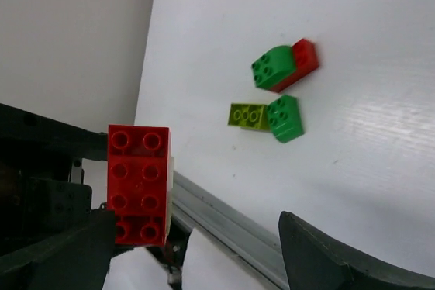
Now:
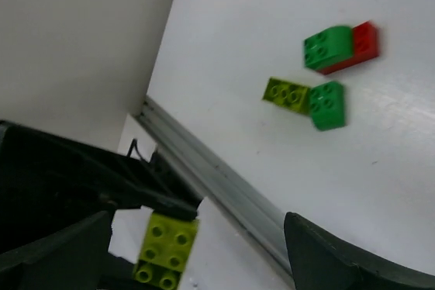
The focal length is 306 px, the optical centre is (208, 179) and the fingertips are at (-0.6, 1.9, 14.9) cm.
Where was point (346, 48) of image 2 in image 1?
[289, 64]
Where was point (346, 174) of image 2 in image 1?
[313, 179]
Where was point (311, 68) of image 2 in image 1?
[263, 88]
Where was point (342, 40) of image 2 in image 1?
[283, 58]
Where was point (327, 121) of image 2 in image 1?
[287, 132]
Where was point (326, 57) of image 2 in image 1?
[272, 75]
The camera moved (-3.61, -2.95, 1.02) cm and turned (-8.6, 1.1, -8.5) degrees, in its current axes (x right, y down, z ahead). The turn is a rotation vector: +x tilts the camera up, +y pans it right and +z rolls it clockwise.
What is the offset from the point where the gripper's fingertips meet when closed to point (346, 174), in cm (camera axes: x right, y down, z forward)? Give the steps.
Same point in image 1: (313, 179)
Lens distortion: small
Without the rotation = (313, 179) rotated by (8.6, -1.1, 8.5) degrees = (310, 148)
Disparity in x = 310 - 346 = -36 px
Pixels from centre = 310 - 208 = 102 px
Depth = (focal length × move right - pixels from centre × move ahead) / disparity = (306 × (-3.61) - 102 × 1.02) / (-36) = (-1104.66 - 104.04) / (-36) = -1208.7 / (-36) = 33.6 cm
Right of the camera = (x - centre x) × depth / focal length = (346 - 208) × 33.6 / 306 = 15.2 cm
Down from the camera = (y - centre y) × depth / focal length = (174 - 179) × 33.6 / 306 = -0.5 cm
From the fingertips = (right, down, depth) - fingertips = (15.2, -0.5, 33.6) - (-0.6, 1.9, 14.9) = (15.8, -2.4, 18.7) cm
If I closed now, would that point be between the fingertips? no
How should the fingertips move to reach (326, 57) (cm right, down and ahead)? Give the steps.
Same point in image 1: (272, 75)
Lens distortion: small
Without the rotation = (272, 75) rotated by (8.6, -1.1, 8.5) degrees = (289, 33)
Disparity in x = 289 - 326 = -37 px
Pixels from centre = 289 - 208 = 81 px
Depth = (focal length × move right - pixels from centre × move ahead) / disparity = (306 × (-3.61) - 81 × 1.02) / (-37) = (-1104.66 - 82.62) / (-37) = -1187.28 / (-37) = 32.1 cm
Right of the camera ≈ 12.6 cm
Down from the camera ≈ -12.9 cm
From the fingertips = (right, down, depth) - fingertips = (12.6, -12.9, 32.1) - (-0.6, 1.9, 14.9) = (13.2, -14.8, 17.2) cm
If I closed now, would that point be between the fingertips? no
